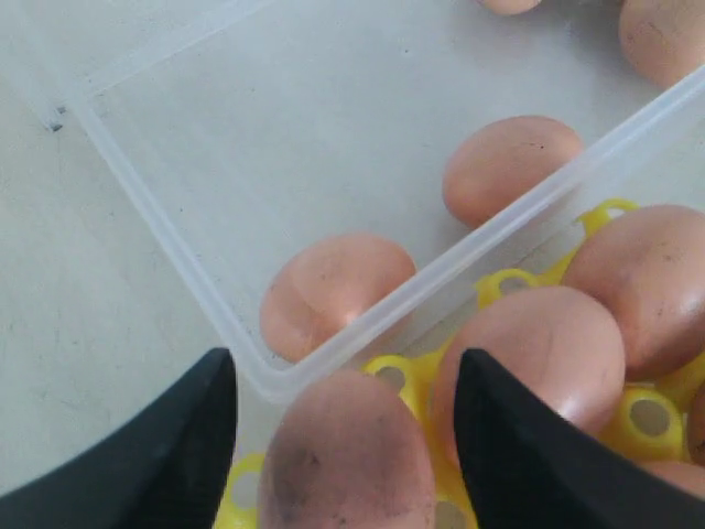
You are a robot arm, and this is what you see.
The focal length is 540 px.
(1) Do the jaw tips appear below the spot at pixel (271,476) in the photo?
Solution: no
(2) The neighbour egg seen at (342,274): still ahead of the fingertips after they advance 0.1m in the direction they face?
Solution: no
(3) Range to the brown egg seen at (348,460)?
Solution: 0.12m
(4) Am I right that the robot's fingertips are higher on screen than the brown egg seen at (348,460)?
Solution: yes
